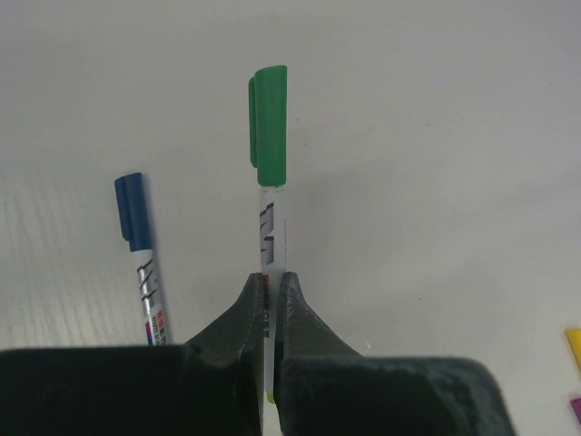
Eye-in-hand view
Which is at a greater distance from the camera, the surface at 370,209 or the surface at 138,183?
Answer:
the surface at 370,209
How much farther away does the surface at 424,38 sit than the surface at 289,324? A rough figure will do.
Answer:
0.17 meters
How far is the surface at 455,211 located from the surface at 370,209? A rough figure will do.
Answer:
0.07 meters
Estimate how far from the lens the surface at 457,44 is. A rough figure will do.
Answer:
0.27 meters
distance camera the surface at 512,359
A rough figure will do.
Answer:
0.24 meters
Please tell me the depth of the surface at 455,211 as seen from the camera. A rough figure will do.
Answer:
0.24 meters
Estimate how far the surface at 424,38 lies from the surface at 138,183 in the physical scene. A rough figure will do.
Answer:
0.23 meters
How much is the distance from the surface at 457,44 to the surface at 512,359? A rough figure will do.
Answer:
0.23 meters
